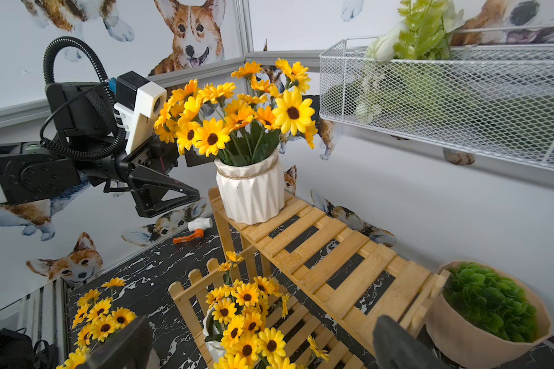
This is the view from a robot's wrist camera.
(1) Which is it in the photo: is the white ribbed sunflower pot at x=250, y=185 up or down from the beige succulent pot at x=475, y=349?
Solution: up
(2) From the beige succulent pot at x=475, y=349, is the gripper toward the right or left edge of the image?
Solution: left
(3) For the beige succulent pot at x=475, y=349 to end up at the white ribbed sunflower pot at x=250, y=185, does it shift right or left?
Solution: left
